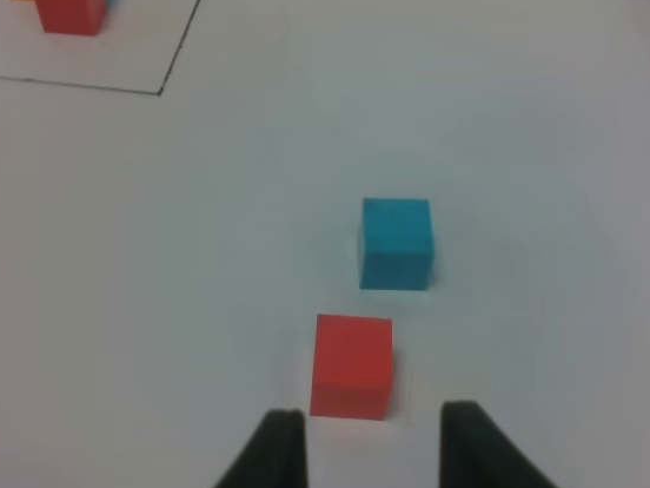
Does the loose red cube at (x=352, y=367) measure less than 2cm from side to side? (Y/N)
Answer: N.
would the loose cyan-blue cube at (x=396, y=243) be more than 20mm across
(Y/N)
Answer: Y.
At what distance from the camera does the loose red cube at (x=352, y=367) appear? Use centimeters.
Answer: Around 36.2cm.
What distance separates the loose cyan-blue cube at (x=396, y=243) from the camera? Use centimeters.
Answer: Around 41.0cm.
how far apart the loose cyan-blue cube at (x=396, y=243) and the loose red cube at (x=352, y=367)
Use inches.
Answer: Around 3.3in.
